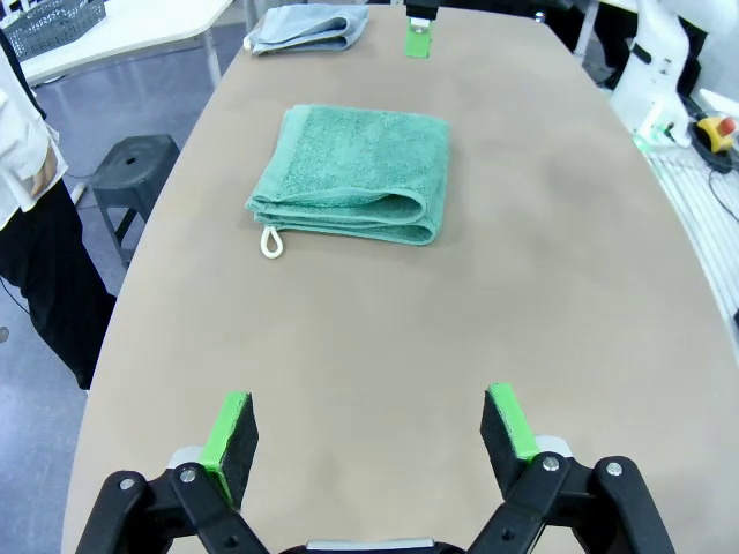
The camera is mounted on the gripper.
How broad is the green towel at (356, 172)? Somewhere near 17.5 centimeters.
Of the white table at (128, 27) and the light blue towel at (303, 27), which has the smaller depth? That would be the light blue towel.
